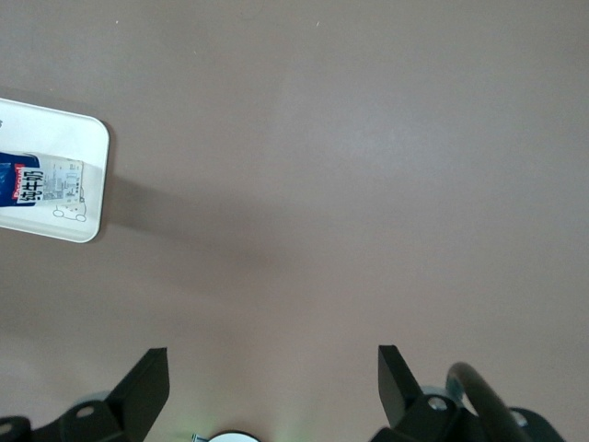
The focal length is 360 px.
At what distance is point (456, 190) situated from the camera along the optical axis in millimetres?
604

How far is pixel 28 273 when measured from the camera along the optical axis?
2.145 ft

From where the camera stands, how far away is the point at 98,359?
2.225 feet

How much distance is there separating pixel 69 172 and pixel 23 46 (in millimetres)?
226

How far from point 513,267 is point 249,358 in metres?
0.504

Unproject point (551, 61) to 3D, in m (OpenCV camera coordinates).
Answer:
(0.409, -0.259, 0.566)

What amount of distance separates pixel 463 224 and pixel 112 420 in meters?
0.618

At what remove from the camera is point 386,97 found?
584mm

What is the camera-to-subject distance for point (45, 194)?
0.524m

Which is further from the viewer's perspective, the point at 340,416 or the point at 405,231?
the point at 340,416

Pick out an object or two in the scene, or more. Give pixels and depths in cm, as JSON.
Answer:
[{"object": "milk", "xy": [36, 184], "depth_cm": 50.2}, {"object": "tray", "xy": [63, 129], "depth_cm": 60.4}]

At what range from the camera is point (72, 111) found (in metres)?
0.604

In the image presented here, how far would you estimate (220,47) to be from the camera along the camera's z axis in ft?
1.903

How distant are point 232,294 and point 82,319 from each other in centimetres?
29.3

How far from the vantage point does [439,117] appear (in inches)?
23.07

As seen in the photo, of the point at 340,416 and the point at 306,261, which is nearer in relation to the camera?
the point at 306,261

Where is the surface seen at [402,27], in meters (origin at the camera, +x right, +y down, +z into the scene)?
(0.170, -0.313, 0.566)
